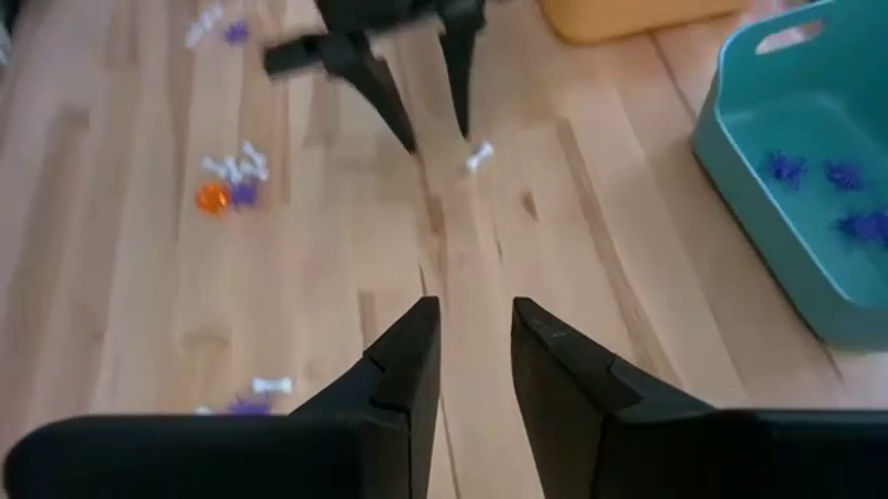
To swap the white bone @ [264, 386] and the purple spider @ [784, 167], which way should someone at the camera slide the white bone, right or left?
right
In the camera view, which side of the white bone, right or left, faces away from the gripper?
left
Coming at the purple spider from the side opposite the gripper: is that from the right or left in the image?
right
